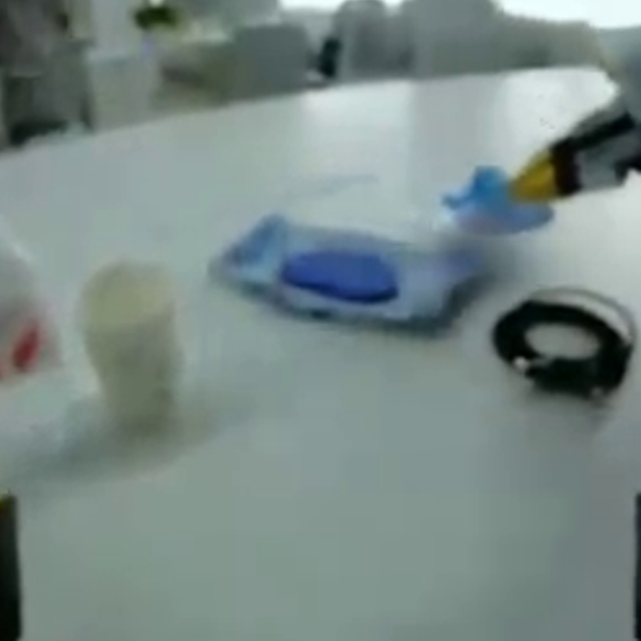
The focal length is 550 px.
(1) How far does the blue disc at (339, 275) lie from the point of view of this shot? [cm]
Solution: 46.3 cm
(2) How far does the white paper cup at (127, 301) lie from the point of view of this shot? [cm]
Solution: 30.7 cm
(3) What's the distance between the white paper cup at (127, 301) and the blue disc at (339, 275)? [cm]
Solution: 20.3 cm
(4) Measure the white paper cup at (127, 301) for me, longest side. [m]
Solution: 0.104 m
